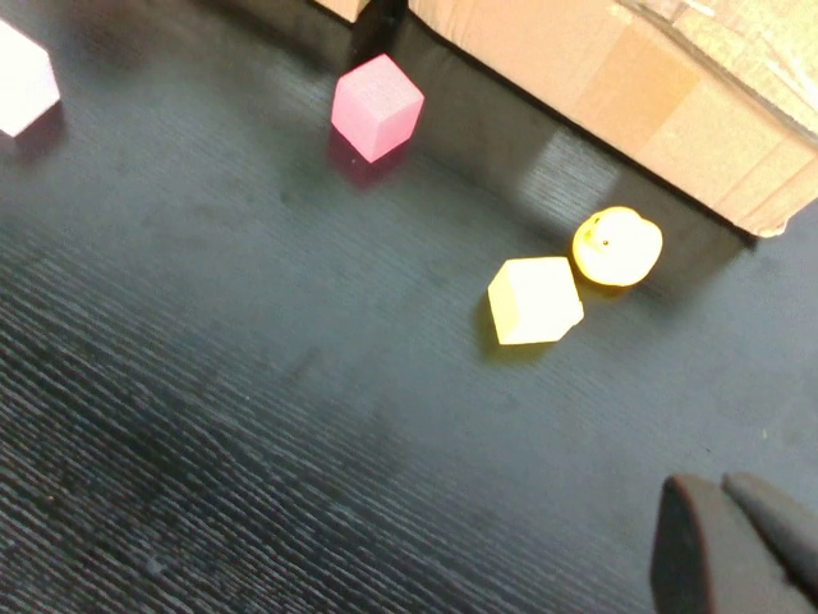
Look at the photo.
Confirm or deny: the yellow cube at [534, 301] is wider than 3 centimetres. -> Yes.
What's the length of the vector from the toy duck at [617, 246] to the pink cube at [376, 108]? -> 15.8 centimetres.
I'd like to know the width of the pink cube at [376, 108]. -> 5.0 centimetres.
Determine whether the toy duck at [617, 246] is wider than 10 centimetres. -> No.
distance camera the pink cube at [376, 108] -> 43.5 centimetres.
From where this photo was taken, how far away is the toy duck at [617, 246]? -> 44.4 centimetres.
